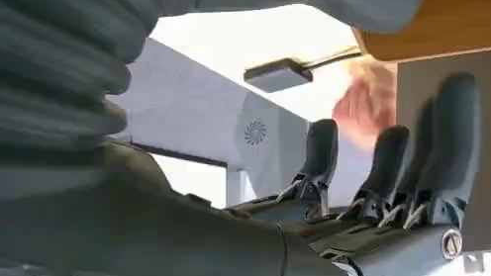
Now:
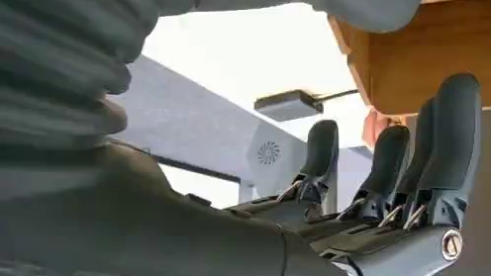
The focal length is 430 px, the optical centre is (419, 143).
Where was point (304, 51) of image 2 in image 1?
[292, 17]
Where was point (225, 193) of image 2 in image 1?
[213, 177]
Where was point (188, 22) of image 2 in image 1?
out of view
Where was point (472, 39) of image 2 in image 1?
out of view
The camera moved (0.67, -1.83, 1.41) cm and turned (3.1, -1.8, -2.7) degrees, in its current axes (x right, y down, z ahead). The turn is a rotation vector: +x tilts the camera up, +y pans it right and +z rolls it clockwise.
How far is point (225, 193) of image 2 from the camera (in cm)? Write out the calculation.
Match in image 1: (213, 177)
Lens distortion: small
With the camera's turn undone = (213, 177) rotated by (-3.1, 1.8, 2.7) degrees = (226, 190)
Disparity in y = 190 - 193 = -3 px, too small to triangulate
Estimated depth: about 372.6 cm
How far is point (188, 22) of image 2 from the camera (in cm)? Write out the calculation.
Match in image 1: out of view, so can't triangulate
Estimated depth: about 37.4 cm
